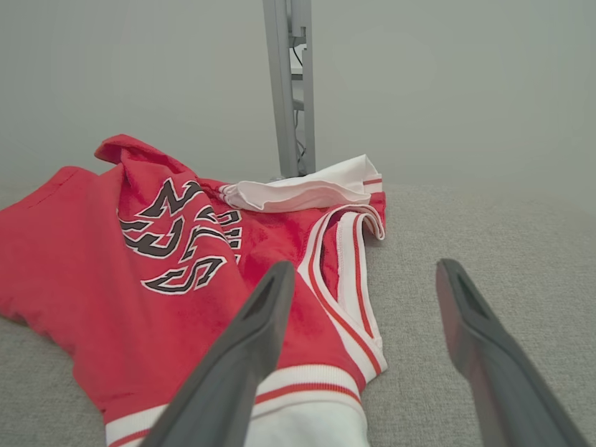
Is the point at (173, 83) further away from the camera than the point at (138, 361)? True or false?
true
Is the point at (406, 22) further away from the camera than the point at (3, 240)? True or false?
true
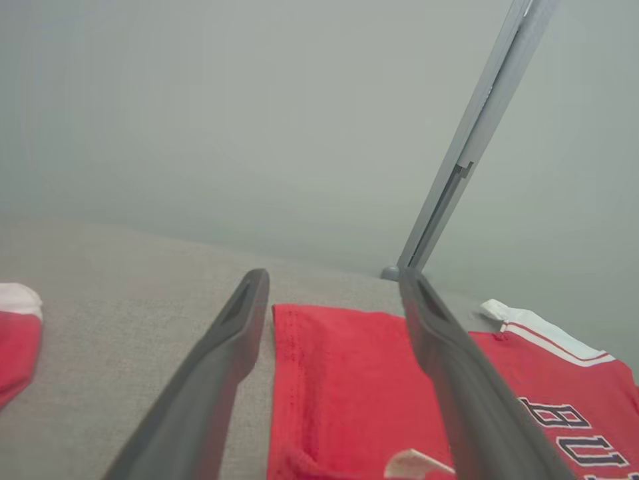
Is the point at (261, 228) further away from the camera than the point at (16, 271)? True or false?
true
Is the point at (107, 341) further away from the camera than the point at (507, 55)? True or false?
false
